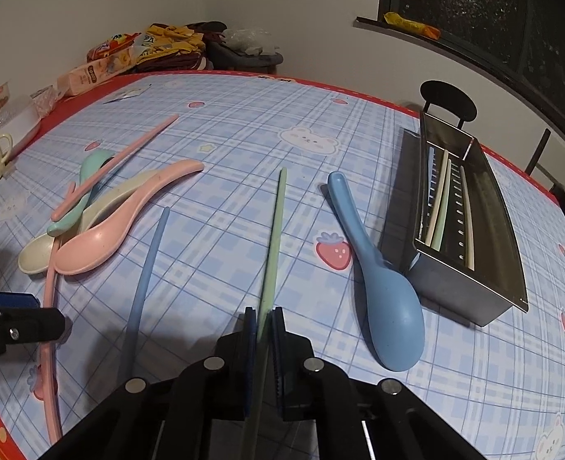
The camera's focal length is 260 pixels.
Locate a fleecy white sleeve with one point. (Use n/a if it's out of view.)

n/a

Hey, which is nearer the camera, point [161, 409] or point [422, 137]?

Point [161, 409] is nearer the lens.

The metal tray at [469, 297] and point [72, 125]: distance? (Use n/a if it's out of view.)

58.9 cm or so.

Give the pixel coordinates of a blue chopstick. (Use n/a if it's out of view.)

[146, 272]

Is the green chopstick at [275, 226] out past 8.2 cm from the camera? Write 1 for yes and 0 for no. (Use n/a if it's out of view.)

1

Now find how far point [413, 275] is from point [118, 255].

Just about 19.2 cm.

